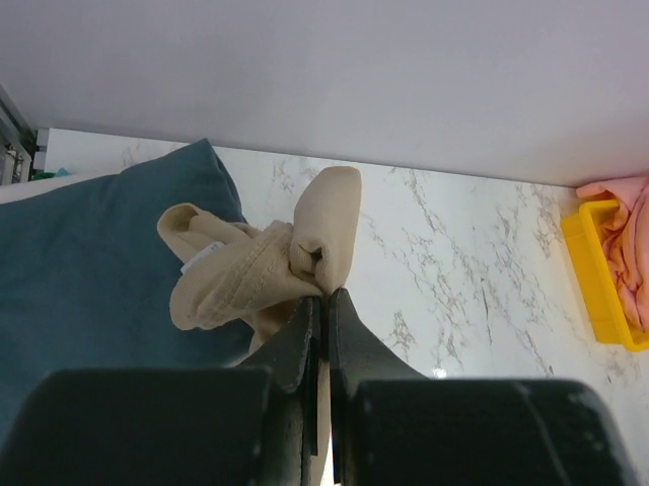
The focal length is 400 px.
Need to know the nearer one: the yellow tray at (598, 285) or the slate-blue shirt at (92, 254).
The slate-blue shirt, it seems.
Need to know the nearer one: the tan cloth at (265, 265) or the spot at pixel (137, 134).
The tan cloth at (265, 265), it seems.
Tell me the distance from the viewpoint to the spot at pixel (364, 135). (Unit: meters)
It's 0.515 m away.
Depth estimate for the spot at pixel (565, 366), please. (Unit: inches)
Its depth is about 24.7 in.
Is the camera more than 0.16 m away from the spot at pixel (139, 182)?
yes
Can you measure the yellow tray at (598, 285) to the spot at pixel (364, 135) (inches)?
Somewhere around 18.4 in.
